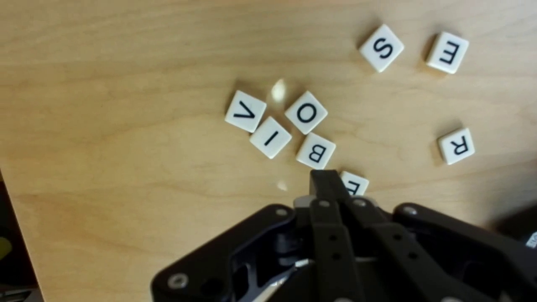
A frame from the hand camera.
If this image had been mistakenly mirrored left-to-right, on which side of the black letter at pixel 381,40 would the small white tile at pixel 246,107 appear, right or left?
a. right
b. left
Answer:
a
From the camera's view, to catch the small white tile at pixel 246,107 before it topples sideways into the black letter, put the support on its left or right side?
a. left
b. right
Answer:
b
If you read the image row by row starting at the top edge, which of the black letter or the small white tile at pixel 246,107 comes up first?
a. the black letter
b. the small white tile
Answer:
a
